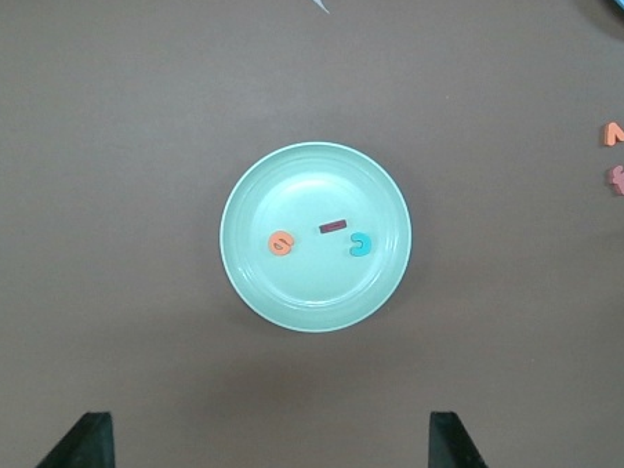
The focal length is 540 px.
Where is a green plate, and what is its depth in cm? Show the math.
Pixel: (319, 280)
Opposite edges: (220, 237), (410, 237)
Size in the image = 410 - 220 = 190 px
Physical size ~ 19.7 cm
Depth = focal length * physical size / size in the image = 540 * 19.7 / 190 = 56.0 cm
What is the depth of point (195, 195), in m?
0.567
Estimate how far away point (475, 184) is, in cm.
58.6
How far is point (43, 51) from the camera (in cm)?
54.9
